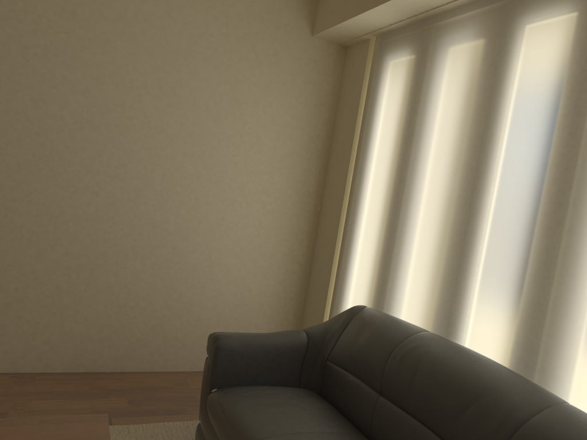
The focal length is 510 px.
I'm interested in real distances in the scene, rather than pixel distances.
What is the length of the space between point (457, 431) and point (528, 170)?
3.72 ft

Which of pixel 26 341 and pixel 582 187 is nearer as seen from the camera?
pixel 582 187

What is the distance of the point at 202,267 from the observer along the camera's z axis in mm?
3703

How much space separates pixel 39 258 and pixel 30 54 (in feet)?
4.15

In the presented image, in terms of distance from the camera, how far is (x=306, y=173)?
3.94 meters

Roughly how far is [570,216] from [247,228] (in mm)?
2298

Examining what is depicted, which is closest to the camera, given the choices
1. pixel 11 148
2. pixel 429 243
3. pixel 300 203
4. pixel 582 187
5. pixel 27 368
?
pixel 582 187

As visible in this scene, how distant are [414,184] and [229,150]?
1.40 metres

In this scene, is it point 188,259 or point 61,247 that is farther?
point 188,259

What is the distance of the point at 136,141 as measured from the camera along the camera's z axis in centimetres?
341

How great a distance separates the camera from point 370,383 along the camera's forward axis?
2.37m

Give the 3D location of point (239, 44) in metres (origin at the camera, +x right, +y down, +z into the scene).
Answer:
(-0.38, -1.24, 3.60)

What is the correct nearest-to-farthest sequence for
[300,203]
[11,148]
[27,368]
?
1. [11,148]
2. [27,368]
3. [300,203]

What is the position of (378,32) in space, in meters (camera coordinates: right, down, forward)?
(0.57, -1.27, 3.44)

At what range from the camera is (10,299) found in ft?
10.6

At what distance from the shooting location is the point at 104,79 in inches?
129

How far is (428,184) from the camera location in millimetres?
2820

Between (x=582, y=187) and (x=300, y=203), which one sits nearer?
(x=582, y=187)

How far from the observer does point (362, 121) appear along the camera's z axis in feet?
11.7

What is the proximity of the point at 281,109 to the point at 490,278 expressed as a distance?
2.07m

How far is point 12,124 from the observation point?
10.2ft

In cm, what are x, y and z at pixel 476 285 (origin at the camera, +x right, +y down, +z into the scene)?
(87, 31, 242)

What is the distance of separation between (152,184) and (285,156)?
39.6 inches
